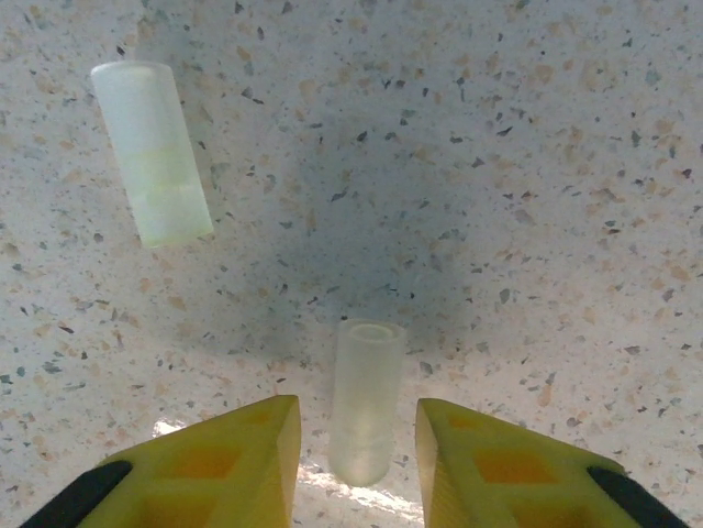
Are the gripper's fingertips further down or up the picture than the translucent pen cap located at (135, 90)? The gripper's fingertips are further down in the picture.
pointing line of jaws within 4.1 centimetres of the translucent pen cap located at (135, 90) No
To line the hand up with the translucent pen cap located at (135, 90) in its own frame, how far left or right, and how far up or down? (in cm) It's 4.8 centimetres left and 6.4 centimetres up in the gripper's frame.
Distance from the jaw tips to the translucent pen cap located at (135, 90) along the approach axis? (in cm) The translucent pen cap located at (135, 90): 2.9 centimetres.
